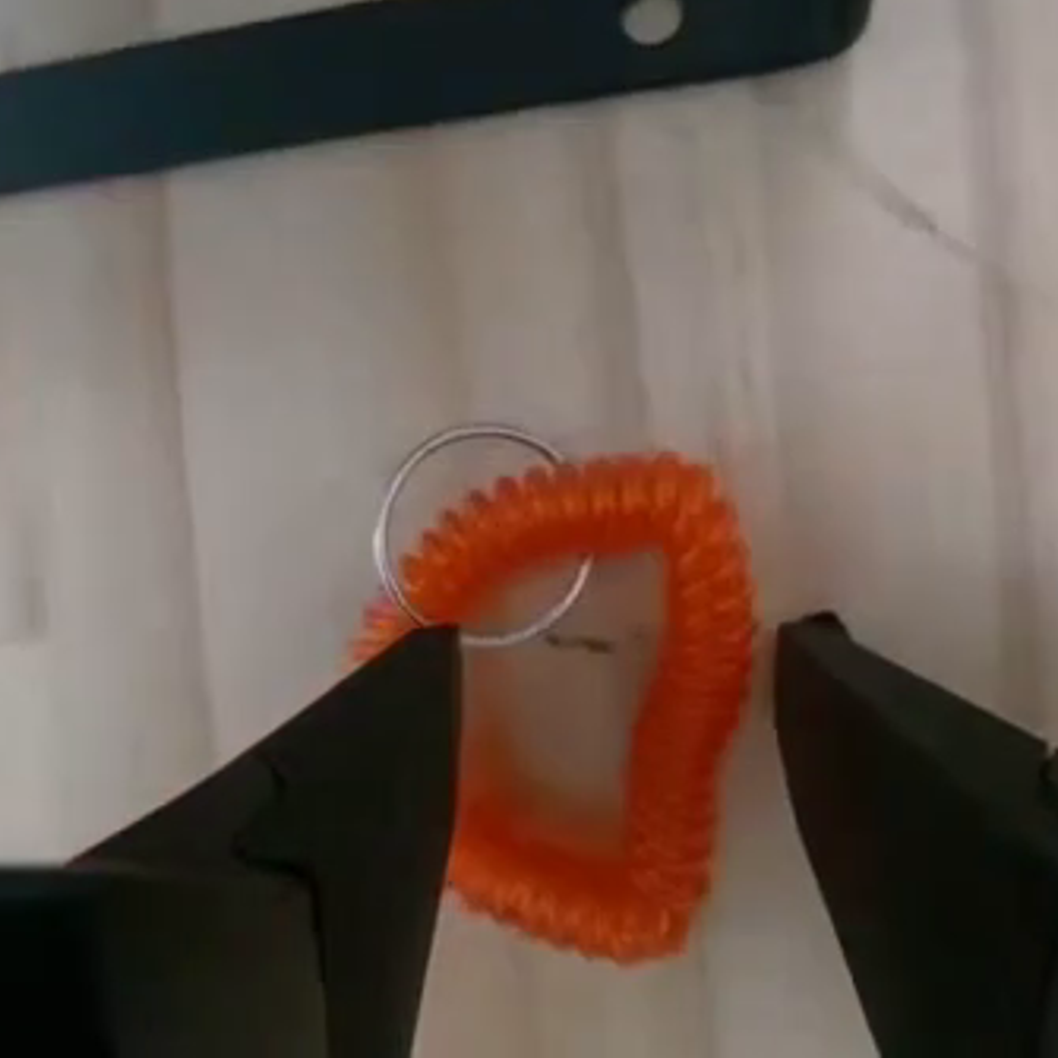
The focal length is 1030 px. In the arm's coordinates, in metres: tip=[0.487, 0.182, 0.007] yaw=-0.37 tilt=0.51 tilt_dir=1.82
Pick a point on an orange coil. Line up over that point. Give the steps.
Orange coil: pixel (604, 901)
Where the gripper would land: (627, 678)
Error right in the picture ≈ -0.002 m
Error up in the picture ≈ -0.022 m
Picture right, in the arm's axes = (cos(yaw), sin(yaw)) = (cos(-0.37), sin(-0.37)) = (0.932, -0.362)
Picture up, in the arm's axes = (-sin(yaw), cos(yaw)) = (0.362, 0.932)
Move = error right × picture right + error up × picture up = -0.002 × (0.932, -0.362) + (-0.022) × (0.362, 0.932) = (-0.010, -0.020) m
New position = tip + move = (0.487, 0.182) + (-0.010, -0.020) = (0.477, 0.162) m
Distance to move = √((-0.010)² + (-0.020)²) = 0.022 m
Lined up before moving (within 0.02 m)? 0.022 ≥ 0.02, so no
